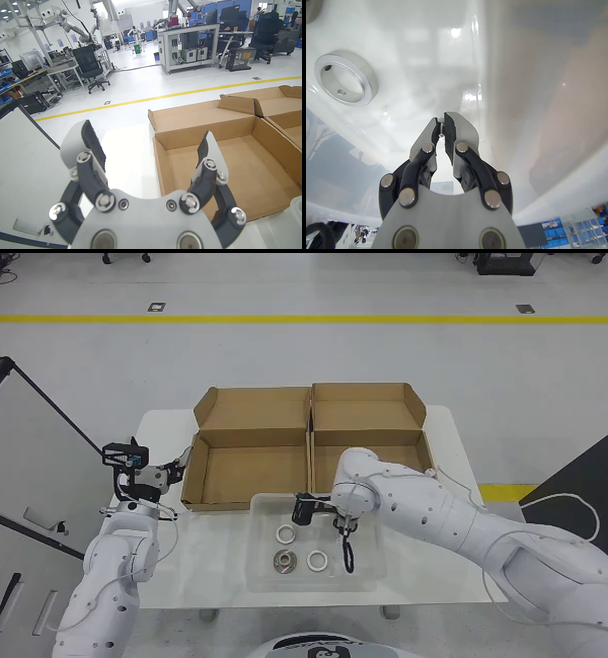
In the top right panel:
The camera is separated from the small threaded bolt at <441, 129> by one hundred twenty-two millimetres.
Along the camera's viewing axis, the spot at pixel <449, 184> is one hundred forty-eight millimetres out.
Between the spot at pixel <404, 121> and the spot at pixel <442, 241>, the lens is nearest to the spot at pixel <442, 241>.
